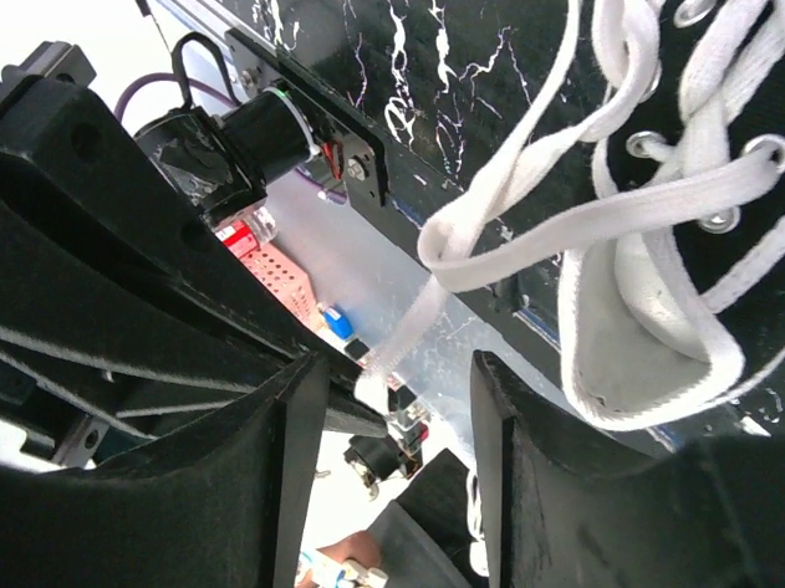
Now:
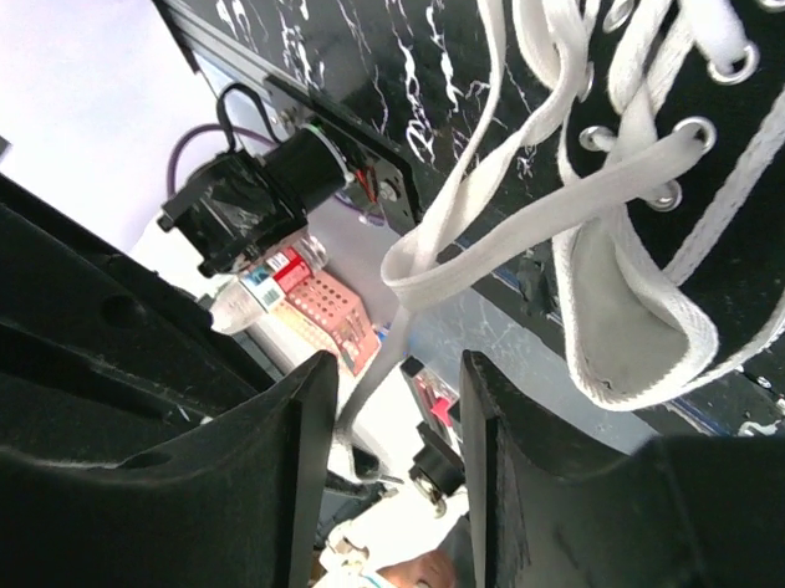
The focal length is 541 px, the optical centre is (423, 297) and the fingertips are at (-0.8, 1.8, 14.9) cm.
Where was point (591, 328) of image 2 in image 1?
[587, 341]
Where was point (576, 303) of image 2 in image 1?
[579, 315]
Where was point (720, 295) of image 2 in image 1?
[757, 326]
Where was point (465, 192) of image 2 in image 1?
[510, 182]
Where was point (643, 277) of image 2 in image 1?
[673, 299]
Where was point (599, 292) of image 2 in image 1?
[595, 303]
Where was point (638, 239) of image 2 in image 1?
[680, 259]
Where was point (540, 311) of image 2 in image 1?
[507, 308]
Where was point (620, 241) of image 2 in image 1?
[657, 259]
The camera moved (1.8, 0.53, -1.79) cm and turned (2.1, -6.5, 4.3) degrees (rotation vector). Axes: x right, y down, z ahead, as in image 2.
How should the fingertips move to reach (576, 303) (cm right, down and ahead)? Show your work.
Match in image 1: (579, 315)
Lens distortion: small
With the camera's turn undone = (579, 315) rotated by (-2.1, 6.5, -4.3) degrees = (650, 321)
Shift in x = 650 - 576 = 74 px
Pixels from centre = 650 - 423 = 227 px
Depth = (focal length * move right - pixels from centre * move ahead) / shift = (541 * 1.8 - 227 * (-1.79)) / 74 = (973.8 - (-406.33)) / 74 = 1380.13 / 74 = 18.7 cm
Right of the camera = (x - centre x) * depth / focal length = (576 - 423) * 18.7 / 541 = 5.3 cm
Down from the camera = (y - centre y) * depth / focal length = (303 - 297) * 18.7 / 541 = 0.2 cm
Offset = (right, down, depth) - fingertips = (5.3, 0.2, 18.7) - (-0.8, 1.8, 14.9) = (6.1, -1.6, 3.8) cm
Would closing now pinch that exact spot? no
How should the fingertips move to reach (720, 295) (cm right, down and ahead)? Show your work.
Match in image 1: (757, 326)
Lens distortion: small
With the camera's turn undone = (757, 326) rotated by (-2.1, 6.5, -4.3) degrees = (851, 319)
Shift in x = 851 - 720 = 131 px
Pixels from centre = 851 - 423 = 428 px
Depth = (focal length * move right - pixels from centre * move ahead) / shift = (541 * 1.8 - 428 * (-1.79)) / 131 = (973.8 - (-766.12)) / 131 = 1739.92 / 131 = 13.3 cm
Right of the camera = (x - centre x) * depth / focal length = (720 - 423) * 13.3 / 541 = 7.3 cm
Down from the camera = (y - centre y) * depth / focal length = (295 - 297) * 13.3 / 541 = 0.0 cm
Offset = (right, down, depth) - fingertips = (7.3, 0.0, 13.3) - (-0.8, 1.8, 14.9) = (8.1, -1.8, -1.6) cm
Would closing now pinch that exact spot? no
